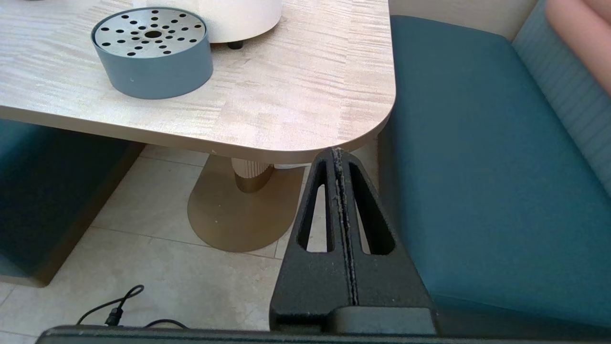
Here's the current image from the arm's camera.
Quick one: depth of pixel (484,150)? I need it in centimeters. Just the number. 79.9
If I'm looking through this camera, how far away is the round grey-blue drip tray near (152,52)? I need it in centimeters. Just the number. 31.0
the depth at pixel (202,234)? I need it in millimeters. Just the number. 987
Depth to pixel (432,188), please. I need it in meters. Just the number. 0.707
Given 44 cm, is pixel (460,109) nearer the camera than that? No
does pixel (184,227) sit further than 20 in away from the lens Yes
